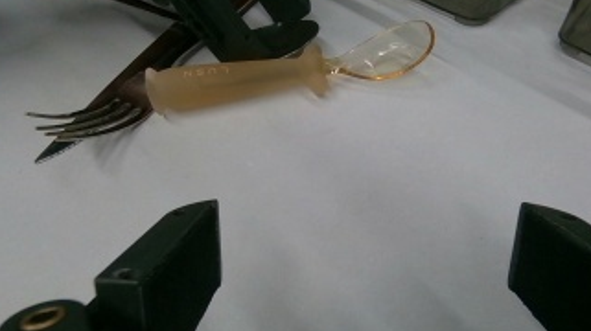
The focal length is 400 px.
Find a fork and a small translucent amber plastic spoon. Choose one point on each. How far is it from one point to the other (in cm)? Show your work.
Fork: at (118, 109), depth: about 18.3 cm
Small translucent amber plastic spoon: at (186, 87), depth: about 17.4 cm
Offset in the image plane: about 3.6 cm
Depth offset = 18.3 - 17.4 = 0.9 cm
Distance = sqrt(offset in the image plane^2 + depth offset^2) = sqrt(3.6^2 + 0.9^2) = 3.7 cm
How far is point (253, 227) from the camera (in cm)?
14.4
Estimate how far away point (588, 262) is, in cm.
7.2
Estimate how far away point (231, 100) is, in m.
0.181
